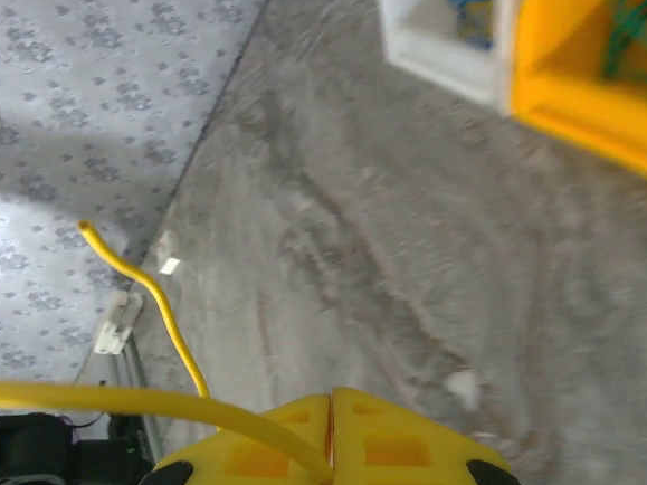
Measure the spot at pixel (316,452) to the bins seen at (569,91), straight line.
About 19.8 centimeters apart.

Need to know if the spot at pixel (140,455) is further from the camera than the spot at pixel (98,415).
Nope

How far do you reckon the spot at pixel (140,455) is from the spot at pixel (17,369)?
That's roughly 37.6 centimeters.

